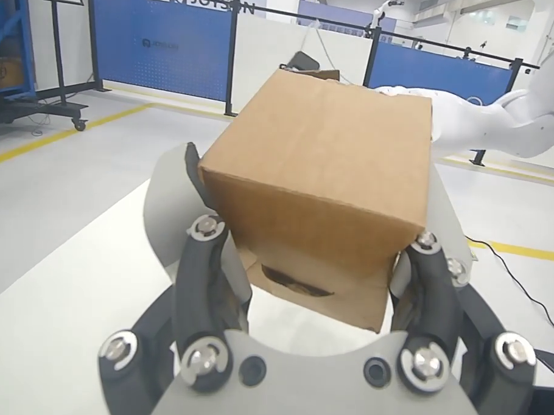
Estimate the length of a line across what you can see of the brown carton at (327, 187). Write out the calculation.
Real span: about 7.4 cm
Endpoints: (214, 143), (424, 225)
Span in pixels = sqrt((424 - 214)^2 + (225 - 143)^2) = 225 px
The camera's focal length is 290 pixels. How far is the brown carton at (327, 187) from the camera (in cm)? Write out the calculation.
Depth = focal length * real span / span in pixels = 290 * 7.4 / 225 = 9.5 cm
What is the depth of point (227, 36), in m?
2.992
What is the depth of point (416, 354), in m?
0.061
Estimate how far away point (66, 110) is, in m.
2.154
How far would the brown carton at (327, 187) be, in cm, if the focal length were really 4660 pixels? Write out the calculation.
Depth = focal length * real span / span in pixels = 4660 * 7.4 / 225 = 153.3 cm
